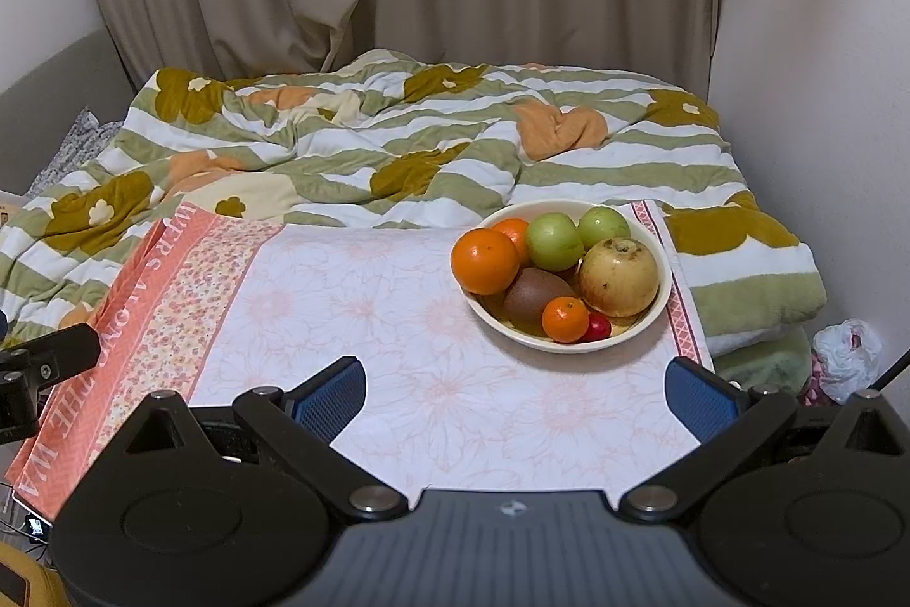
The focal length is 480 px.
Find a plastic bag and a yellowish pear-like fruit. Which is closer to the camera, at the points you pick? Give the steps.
Plastic bag: at (845, 351), depth ≈ 67.9 cm
Yellowish pear-like fruit: at (620, 276), depth ≈ 38.9 cm
Compare the depths: 38.9 < 67.9
Answer: yellowish pear-like fruit
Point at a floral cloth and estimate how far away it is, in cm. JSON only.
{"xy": [379, 316], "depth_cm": 43.6}
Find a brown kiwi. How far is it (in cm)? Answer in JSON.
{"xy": [537, 294], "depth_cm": 39.9}
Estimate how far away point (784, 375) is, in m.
0.668
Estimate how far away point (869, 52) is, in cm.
61.5
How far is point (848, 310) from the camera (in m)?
0.750
